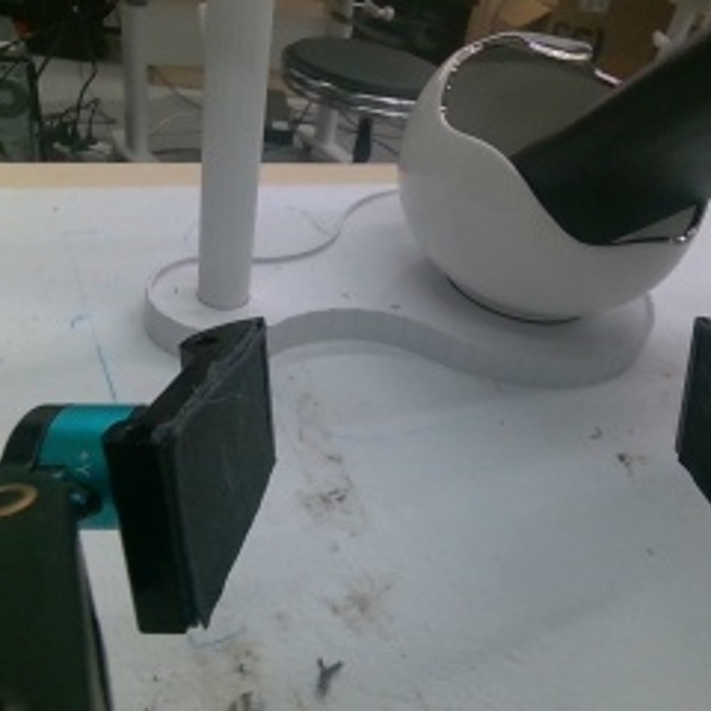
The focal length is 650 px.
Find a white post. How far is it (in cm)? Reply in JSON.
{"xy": [229, 158], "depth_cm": 21.9}
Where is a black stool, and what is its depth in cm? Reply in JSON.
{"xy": [362, 78], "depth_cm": 106.8}
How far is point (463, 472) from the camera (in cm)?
22.9
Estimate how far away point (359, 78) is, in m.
1.063
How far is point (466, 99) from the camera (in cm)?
28.4
